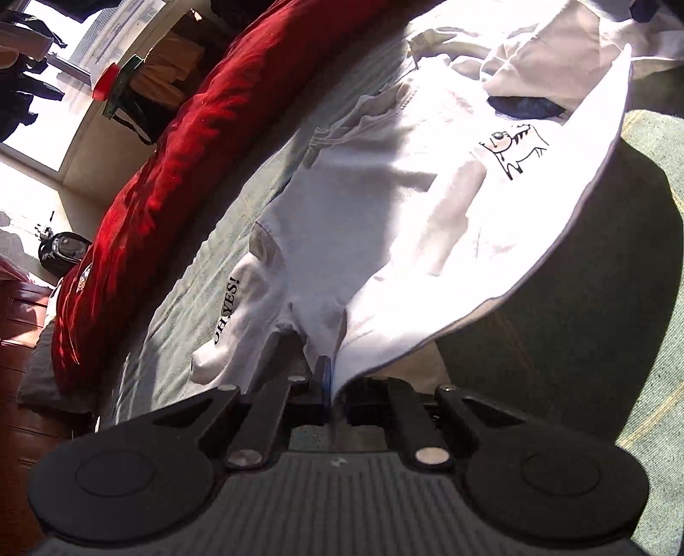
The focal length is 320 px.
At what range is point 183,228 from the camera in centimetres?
56.9

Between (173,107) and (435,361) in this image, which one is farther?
(173,107)

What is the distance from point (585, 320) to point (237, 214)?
1.485ft

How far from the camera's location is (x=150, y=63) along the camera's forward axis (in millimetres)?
1053

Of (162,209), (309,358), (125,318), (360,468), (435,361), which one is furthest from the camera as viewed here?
(125,318)

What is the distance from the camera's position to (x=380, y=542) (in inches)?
1.43

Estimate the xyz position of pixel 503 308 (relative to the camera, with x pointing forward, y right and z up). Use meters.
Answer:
(0.178, 0.101, -0.012)

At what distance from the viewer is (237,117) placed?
0.471 meters

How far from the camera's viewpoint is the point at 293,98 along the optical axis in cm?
48.0

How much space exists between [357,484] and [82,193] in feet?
9.070

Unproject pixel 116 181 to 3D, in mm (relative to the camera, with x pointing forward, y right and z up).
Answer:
(1864, -1663, 796)

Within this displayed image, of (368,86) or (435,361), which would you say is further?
(368,86)

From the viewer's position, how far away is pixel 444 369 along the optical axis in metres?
0.188

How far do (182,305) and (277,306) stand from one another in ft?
0.897

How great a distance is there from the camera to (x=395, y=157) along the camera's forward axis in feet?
0.905

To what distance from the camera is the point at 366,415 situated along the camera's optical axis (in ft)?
0.322

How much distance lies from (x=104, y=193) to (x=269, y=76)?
7.393 feet

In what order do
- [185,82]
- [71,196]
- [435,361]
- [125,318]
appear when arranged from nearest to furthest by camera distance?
[435,361], [125,318], [185,82], [71,196]

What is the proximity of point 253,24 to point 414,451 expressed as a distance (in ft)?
2.950

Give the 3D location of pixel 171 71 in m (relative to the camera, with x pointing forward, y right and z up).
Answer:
(1.128, -0.816, 1.057)

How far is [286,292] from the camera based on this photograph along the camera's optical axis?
30.5 centimetres

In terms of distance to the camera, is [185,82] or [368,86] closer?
[368,86]
